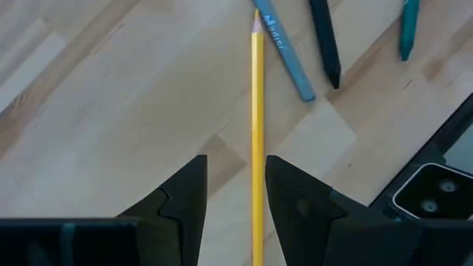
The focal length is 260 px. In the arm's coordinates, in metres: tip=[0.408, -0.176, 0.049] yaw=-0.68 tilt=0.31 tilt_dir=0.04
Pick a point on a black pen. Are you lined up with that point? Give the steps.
Black pen: at (325, 39)
Going straight down, the gripper lands at: (211, 140)
Offset right in the image ≈ 0.074 m
Offset up in the image ≈ 0.064 m
Image right, in the arm's axes = (cos(yaw), sin(yaw)) = (cos(-0.68), sin(-0.68)) = (0.778, -0.629)
Image up, in the arm's axes = (-sin(yaw), cos(yaw)) = (0.629, 0.778)
Move = offset right * image right + offset up * image up = 0.074 * (0.778, -0.629) + 0.064 * (0.629, 0.778) = (0.098, 0.003) m
New position = tip + move = (0.408, -0.176) + (0.098, 0.003) = (0.506, -0.173) m
Length of the move = sqrt(0.098^2 + 0.003^2) = 0.098 m
Lined up (within 0.02 m)? 0.098 >= 0.02, so no
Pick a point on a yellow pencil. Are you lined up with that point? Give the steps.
Yellow pencil: at (257, 36)
Going straight down, the gripper lands at: (211, 140)
Offset right in the image ≈ 0.029 m
Offset up in the image ≈ 0.064 m
Image right, in the arm's axes = (cos(yaw), sin(yaw)) = (cos(-0.68), sin(-0.68)) = (0.778, -0.629)
Image up, in the arm's axes = (-sin(yaw), cos(yaw)) = (0.629, 0.778)
Move = offset right * image right + offset up * image up = 0.029 * (0.778, -0.629) + 0.064 * (0.629, 0.778) = (0.063, 0.032) m
New position = tip + move = (0.408, -0.176) + (0.063, 0.032) = (0.471, -0.144) m
Length of the move = sqrt(0.063^2 + 0.032^2) = 0.071 m
Lined up (within 0.02 m)? 0.071 >= 0.02, so no
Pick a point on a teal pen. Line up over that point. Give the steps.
Teal pen: at (411, 7)
Going straight down, the gripper lands at: (211, 140)
Offset right in the image ≈ 0.141 m
Offset up in the image ≈ 0.088 m
Image right, in the arm's axes = (cos(yaw), sin(yaw)) = (cos(-0.68), sin(-0.68)) = (0.778, -0.629)
Image up, in the arm's axes = (-sin(yaw), cos(yaw)) = (0.629, 0.778)
Move = offset right * image right + offset up * image up = 0.141 * (0.778, -0.629) + 0.088 * (0.629, 0.778) = (0.165, -0.020) m
New position = tip + move = (0.408, -0.176) + (0.165, -0.020) = (0.573, -0.196) m
Length of the move = sqrt(0.165^2 + (-0.020)^2) = 0.166 m
Already lined up (within 0.02 m)? 0.166 >= 0.02, so no
